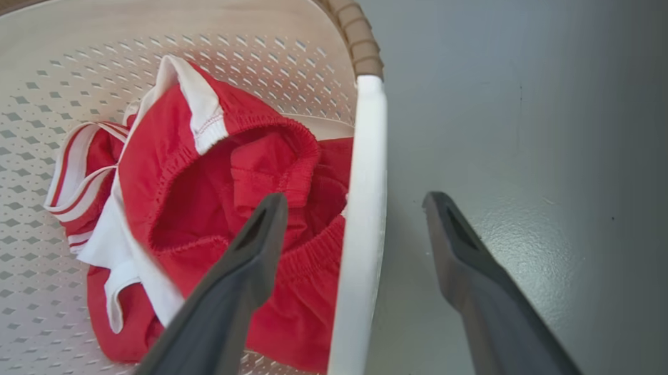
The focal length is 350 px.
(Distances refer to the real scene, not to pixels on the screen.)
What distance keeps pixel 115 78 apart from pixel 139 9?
0.076 metres

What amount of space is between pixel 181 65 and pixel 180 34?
0.69 inches

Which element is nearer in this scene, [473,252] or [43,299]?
[473,252]

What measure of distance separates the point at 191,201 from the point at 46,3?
0.446ft

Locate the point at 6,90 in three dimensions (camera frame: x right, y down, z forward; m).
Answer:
(-0.216, -0.064, 0.226)

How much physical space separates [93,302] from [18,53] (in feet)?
0.587

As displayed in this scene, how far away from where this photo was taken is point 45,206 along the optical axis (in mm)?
258

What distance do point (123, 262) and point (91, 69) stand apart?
0.433 ft

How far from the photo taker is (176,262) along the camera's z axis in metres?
0.209

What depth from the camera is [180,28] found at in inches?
7.66

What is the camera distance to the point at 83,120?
0.264 metres

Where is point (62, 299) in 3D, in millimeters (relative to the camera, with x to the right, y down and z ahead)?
(-203, 84, 263)

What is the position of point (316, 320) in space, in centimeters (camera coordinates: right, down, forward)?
(-1.0, 7.7, 20.5)

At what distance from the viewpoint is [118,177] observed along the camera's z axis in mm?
232

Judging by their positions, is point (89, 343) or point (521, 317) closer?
point (521, 317)

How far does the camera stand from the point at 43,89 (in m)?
0.236

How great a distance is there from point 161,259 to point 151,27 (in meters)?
0.135

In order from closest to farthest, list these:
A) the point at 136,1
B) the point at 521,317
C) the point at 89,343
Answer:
the point at 521,317 → the point at 136,1 → the point at 89,343

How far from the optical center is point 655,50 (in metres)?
0.202

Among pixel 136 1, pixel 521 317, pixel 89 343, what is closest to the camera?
pixel 521 317

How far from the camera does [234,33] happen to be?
0.620 feet

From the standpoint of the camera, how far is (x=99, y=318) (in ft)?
0.837
